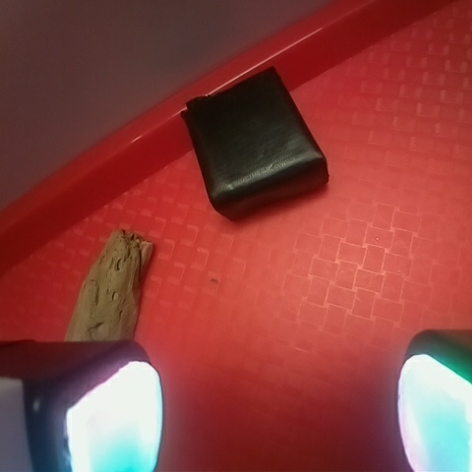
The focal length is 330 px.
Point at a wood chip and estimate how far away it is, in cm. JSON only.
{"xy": [110, 289], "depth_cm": 12.6}
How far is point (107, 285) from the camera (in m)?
0.127
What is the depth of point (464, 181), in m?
0.115
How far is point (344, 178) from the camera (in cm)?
12.5
